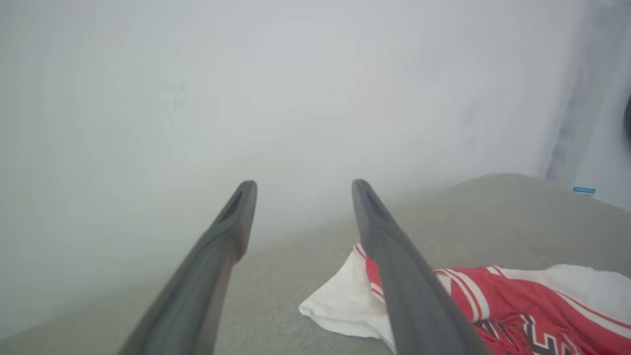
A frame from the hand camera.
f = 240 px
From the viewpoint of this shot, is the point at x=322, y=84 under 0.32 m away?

No.

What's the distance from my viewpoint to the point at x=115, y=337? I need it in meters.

0.278 m.

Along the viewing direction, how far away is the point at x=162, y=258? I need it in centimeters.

51.5 cm.

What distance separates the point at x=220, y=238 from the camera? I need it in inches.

2.9 in.

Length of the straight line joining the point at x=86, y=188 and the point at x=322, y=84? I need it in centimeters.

48.1 cm.

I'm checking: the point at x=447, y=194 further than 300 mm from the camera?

Yes.

